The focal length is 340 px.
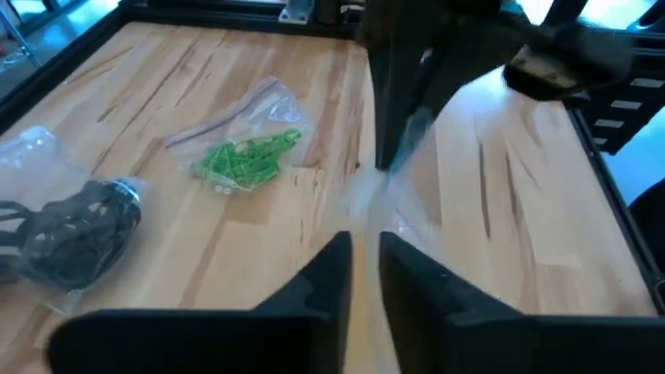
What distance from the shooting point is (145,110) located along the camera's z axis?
0.450m

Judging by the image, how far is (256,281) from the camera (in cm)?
30.2

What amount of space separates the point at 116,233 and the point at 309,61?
0.367 metres

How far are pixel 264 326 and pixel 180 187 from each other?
0.372 m

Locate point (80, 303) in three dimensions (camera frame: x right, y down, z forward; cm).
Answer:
(-22.0, 9.8, 28.6)

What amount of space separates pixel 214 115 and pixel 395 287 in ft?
1.370

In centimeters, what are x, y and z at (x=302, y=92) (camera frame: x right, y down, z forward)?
(-4.7, -13.8, 47.7)

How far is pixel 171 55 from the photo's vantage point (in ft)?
1.757

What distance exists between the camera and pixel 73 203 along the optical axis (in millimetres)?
294

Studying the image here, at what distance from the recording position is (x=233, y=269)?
1.014 ft

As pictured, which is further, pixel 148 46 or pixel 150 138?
pixel 148 46

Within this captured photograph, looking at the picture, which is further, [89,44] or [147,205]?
[89,44]

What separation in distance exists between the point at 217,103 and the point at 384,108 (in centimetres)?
36.3

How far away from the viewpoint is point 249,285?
300mm

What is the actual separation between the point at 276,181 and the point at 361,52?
0.294 meters

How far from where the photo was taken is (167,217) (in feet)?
1.128

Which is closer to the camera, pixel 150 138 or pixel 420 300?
pixel 420 300

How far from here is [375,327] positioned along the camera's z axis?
278mm

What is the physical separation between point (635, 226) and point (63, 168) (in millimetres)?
576

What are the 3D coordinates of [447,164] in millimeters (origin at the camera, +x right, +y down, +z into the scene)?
(131, -30, 394)

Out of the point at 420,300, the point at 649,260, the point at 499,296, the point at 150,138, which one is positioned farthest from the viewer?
the point at 150,138

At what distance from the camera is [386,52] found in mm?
160

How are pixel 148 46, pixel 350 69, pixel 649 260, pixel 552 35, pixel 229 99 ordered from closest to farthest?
pixel 552 35, pixel 649 260, pixel 229 99, pixel 350 69, pixel 148 46
